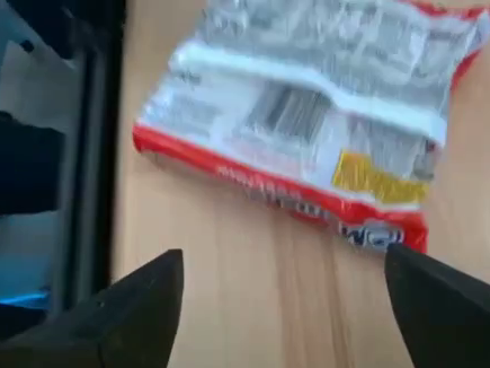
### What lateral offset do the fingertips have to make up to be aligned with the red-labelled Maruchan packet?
The lateral move that lines the hand up with the red-labelled Maruchan packet is 0.007 m right.

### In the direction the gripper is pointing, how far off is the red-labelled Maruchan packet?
Along where the gripper points, the separation between its tips and the red-labelled Maruchan packet is 0.039 m.

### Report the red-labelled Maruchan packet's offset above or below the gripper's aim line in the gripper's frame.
In the gripper's frame, the red-labelled Maruchan packet sits relative to its pointing line, up or down, at 0.043 m up.

